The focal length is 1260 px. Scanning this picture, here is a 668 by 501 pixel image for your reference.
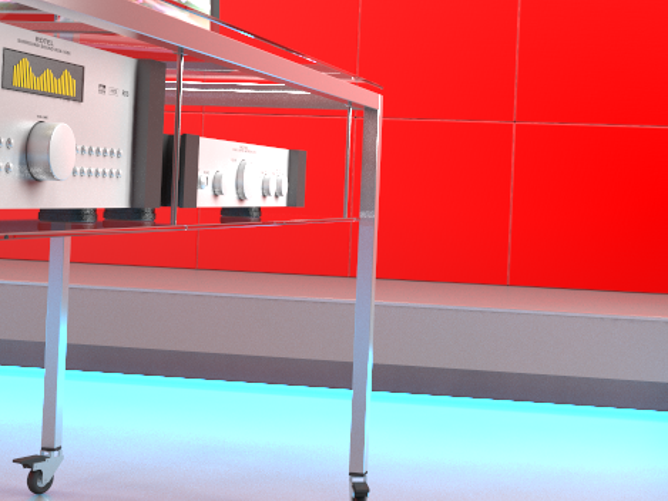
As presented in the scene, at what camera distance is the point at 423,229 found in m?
3.89

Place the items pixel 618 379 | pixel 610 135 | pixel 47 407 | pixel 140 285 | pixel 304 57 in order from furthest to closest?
pixel 610 135, pixel 140 285, pixel 618 379, pixel 47 407, pixel 304 57

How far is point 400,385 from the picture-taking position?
10.9 ft

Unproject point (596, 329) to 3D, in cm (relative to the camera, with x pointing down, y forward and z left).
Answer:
(19, 298, -62)

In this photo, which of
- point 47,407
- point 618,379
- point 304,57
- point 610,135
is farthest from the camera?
point 610,135

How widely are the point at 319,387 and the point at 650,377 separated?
88 cm

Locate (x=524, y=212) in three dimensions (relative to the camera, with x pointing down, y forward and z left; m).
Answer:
(-0.11, 3.80, -0.58)

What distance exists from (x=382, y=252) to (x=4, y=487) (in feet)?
6.25

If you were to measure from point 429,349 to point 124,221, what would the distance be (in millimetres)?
1847

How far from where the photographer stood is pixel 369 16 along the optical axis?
391 centimetres

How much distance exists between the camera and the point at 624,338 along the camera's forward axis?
2959 millimetres

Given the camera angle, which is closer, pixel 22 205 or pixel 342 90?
pixel 22 205

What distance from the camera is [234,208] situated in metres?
1.68

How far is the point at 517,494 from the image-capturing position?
2.22 meters

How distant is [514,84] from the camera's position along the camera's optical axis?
3798 millimetres

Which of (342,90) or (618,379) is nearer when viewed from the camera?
(342,90)

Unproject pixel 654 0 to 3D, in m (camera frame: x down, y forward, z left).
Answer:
(-0.75, 3.68, -0.96)

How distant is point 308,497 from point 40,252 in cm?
228

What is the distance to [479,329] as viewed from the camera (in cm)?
305

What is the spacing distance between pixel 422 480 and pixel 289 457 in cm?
30

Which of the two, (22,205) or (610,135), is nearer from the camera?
(22,205)

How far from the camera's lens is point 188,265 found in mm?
4091

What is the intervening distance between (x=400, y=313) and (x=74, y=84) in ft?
6.78
